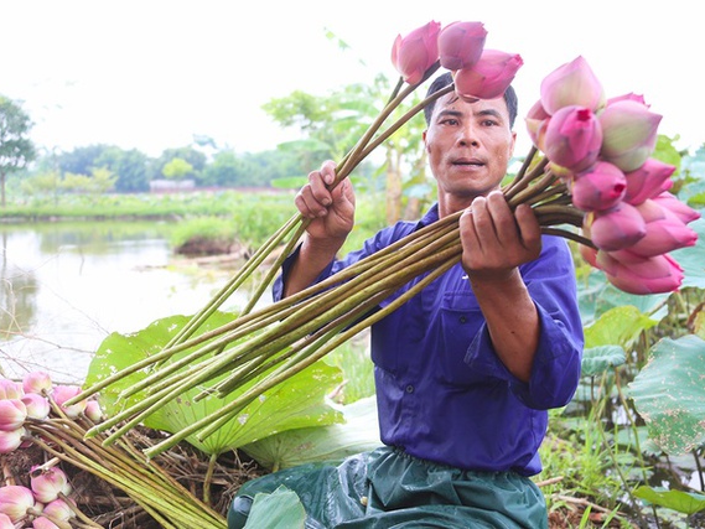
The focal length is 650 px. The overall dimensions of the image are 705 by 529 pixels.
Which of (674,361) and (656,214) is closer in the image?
(656,214)

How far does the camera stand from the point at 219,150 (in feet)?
89.8

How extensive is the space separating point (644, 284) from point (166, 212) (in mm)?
17023

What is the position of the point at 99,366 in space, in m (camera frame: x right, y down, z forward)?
(-0.52, 0.21, 1.35)

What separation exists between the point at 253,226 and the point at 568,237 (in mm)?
9840

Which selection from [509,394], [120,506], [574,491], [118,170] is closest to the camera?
[509,394]

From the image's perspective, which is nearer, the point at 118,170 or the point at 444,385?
the point at 444,385

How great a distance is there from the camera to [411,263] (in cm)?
75

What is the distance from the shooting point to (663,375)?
1.46 m

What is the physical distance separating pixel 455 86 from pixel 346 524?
76 centimetres

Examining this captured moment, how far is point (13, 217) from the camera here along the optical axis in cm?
465

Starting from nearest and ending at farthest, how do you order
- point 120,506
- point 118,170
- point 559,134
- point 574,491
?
point 559,134 → point 120,506 → point 574,491 → point 118,170

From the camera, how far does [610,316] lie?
77.7 inches

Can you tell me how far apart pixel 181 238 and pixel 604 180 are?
10.9 metres

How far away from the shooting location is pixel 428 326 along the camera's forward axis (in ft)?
4.02

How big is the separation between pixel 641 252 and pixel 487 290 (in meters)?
0.24

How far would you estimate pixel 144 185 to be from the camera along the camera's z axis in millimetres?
22395

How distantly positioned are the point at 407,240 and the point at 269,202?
48.7 feet

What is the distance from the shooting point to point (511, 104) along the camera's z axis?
1310 mm

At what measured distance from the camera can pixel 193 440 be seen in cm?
137

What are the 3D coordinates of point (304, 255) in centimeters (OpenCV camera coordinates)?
(-10, -2, 130)

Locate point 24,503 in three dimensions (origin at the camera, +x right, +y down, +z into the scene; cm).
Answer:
(-58, 43, 116)

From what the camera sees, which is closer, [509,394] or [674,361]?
[509,394]
